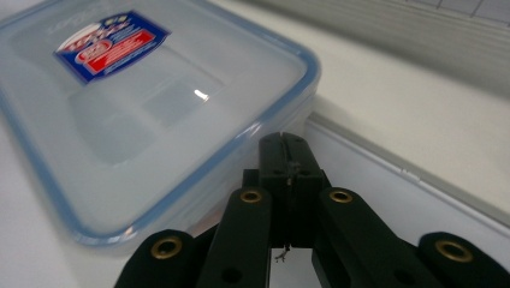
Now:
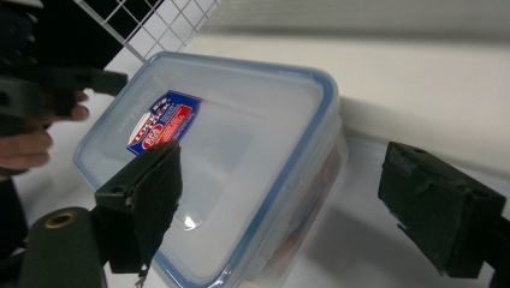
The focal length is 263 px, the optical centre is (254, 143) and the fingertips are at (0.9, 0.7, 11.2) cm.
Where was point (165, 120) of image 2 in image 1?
[117, 39]
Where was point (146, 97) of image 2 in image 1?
[100, 7]
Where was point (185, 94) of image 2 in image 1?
[153, 20]
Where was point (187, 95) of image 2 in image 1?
[154, 22]
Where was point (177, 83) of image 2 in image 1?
[146, 6]
